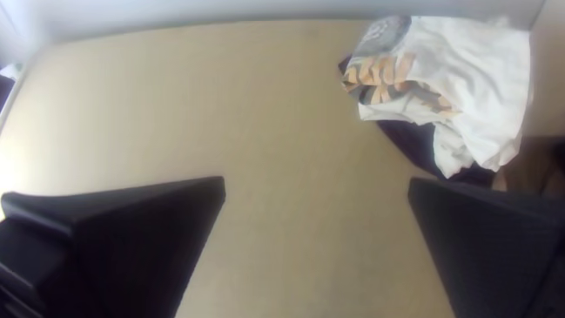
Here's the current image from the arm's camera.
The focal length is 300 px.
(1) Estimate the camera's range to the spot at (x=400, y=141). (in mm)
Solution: I'd say 415 mm.
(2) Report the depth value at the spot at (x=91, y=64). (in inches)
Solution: Close to 23.9 in.
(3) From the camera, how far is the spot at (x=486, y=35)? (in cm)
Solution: I'd estimate 30.4 cm.
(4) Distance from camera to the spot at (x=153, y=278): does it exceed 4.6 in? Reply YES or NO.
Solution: NO
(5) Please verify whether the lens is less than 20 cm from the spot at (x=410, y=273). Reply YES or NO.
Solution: NO
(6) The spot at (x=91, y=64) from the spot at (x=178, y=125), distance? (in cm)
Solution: ~36.0 cm
